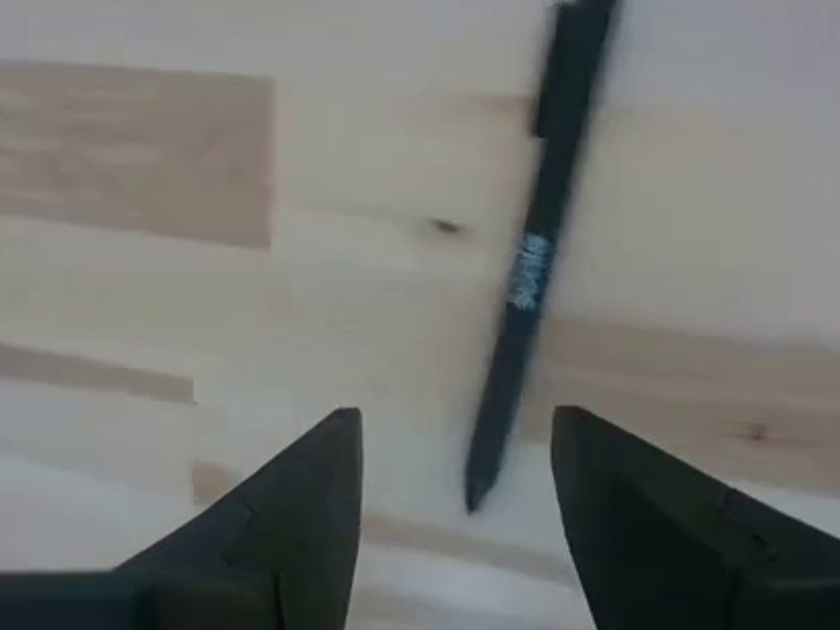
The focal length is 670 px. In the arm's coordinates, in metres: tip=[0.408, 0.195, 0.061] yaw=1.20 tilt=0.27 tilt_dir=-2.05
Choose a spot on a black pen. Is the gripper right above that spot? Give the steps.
Black pen: pixel (585, 13)
Spot straight below the gripper: (507, 304)
Offset right in the image ≈ 0.013 m
Offset up in the image ≈ 0.068 m
Image right, in the arm's axes = (cos(yaw), sin(yaw)) = (cos(1.20), sin(1.20)) = (0.362, 0.932)
Image up, in the arm's axes = (-sin(yaw), cos(yaw)) = (-0.932, 0.362)
Move = offset right * image right + offset up * image up = 0.013 * (0.362, 0.932) + 0.068 * (-0.932, 0.362) = (-0.059, 0.037) m
New position = tip + move = (0.408, 0.195) + (-0.059, 0.037) = (0.349, 0.232) m
Length of the move = sqrt((-0.059)^2 + 0.037^2) = 0.070 m
Lined up (within 0.02 m)? 0.070 >= 0.02, so no
